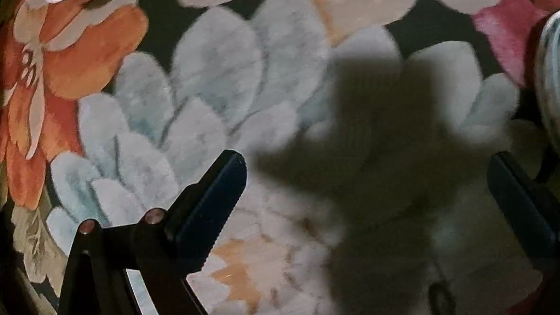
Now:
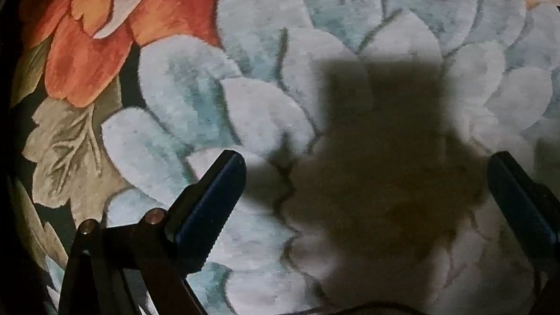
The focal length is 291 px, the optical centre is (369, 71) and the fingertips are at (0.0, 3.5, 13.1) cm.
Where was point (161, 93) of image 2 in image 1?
[67, 195]
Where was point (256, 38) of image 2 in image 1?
[101, 148]
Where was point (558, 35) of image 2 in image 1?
[382, 64]
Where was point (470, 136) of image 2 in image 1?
[267, 208]
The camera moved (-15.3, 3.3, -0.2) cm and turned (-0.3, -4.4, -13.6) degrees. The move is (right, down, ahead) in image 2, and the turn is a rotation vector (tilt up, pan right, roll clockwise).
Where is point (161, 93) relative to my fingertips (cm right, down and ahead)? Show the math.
Match in image 1: (67, 195)
Lens distortion: too large to triangulate
Estimated depth ≈ 16.2 cm
Right of the camera ≈ -14.3 cm
Down from the camera ≈ 1.5 cm
From the fingertips = (right, down, depth) - fingertips = (-14.3, 1.5, 16.2) - (0.0, 3.5, 13.1) = (-14.3, -2.0, 3.1) cm
Between the fingers? no
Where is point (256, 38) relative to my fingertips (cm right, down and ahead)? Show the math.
Match in image 1: (101, 148)
Lens distortion: too large to triangulate
Estimated depth ≈ 18.6 cm
Right of the camera ≈ -7.7 cm
Down from the camera ≈ -2.2 cm
From the fingertips = (right, down, depth) - fingertips = (-7.7, -2.2, 18.6) - (0.0, 3.5, 13.1) = (-7.7, -5.7, 5.5) cm
Between the fingers? no
